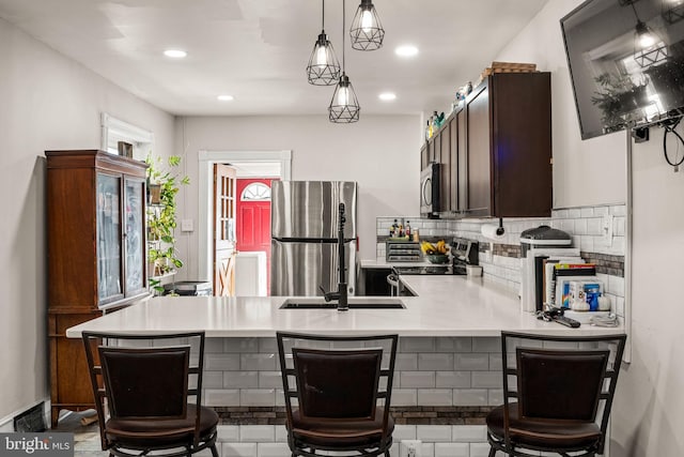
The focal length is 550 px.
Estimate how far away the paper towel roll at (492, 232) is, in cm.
347.1
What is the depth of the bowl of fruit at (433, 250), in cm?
519.9
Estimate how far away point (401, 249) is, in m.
5.61
